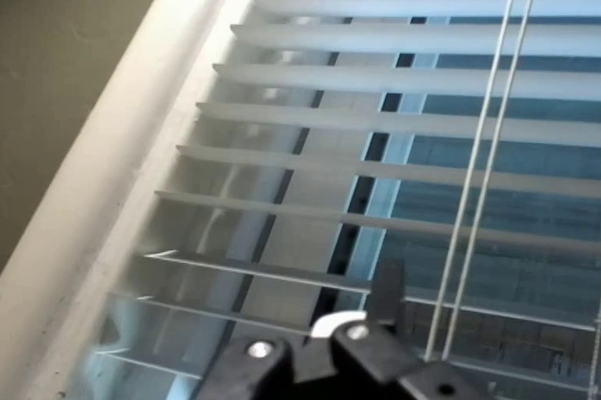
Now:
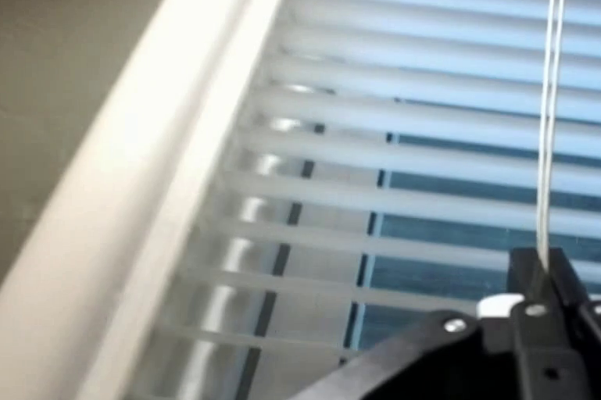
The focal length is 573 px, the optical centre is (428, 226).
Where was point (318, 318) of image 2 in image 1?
[327, 189]
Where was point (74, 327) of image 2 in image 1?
[103, 194]
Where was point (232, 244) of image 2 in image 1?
[245, 131]
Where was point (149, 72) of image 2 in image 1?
out of view
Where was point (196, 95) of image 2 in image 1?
[210, 2]
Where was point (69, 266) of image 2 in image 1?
[103, 149]
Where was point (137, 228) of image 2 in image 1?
[155, 117]
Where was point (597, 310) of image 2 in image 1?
on the gripper
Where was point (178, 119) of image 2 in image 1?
[193, 24]
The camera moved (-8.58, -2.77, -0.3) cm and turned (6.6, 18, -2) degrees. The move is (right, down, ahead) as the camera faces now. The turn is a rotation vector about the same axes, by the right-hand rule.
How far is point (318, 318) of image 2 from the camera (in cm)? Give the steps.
Match in image 1: (327, 189)
Lens distortion: small
Corrected for the turn = (327, 189) rotated by (-6.6, -18, 2) degrees = (124, 248)
Disparity in x = 124 − 318 = -194 px
Pixels from centre = 124 − 428 = -304 px
Depth = (focal length × move right − pixels from centre × move ahead) ÷ disparity = (573 × (-8.58) − (-304) × (-0.3)) ÷ (-194) = (-4916.34 − 91.2) ÷ (-194) = -5007.54 ÷ (-194) = 25.8 cm
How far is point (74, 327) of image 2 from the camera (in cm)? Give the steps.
Match in image 1: (103, 194)
Lens distortion: small
Corrected for the turn = (103, 194) rotated by (-6.6, -18, 2) degrees = (-197, 243)
Disparity in x = -197 − 74 = -271 px
Pixels from centre = -197 − 428 = -625 px
Depth = (focal length × move right − pixels from centre × move ahead) ÷ disparity = (573 × (-8.58) − (-625) × (-0.3)) ÷ (-271) = (-4916.34 − 187.5) ÷ (-271) = -5103.84 ÷ (-271) = 18.8 cm
